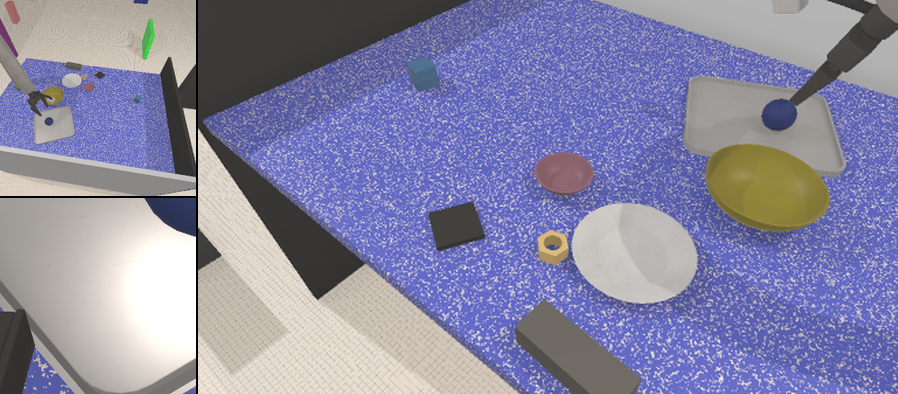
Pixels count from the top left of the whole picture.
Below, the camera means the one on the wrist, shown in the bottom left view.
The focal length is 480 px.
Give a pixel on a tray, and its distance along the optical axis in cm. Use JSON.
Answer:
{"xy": [81, 220], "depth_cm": 22.0}

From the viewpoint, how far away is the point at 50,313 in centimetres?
24.0

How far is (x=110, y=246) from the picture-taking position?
0.226 m

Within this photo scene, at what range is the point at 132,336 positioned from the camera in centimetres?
24.7

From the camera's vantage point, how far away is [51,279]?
0.763ft
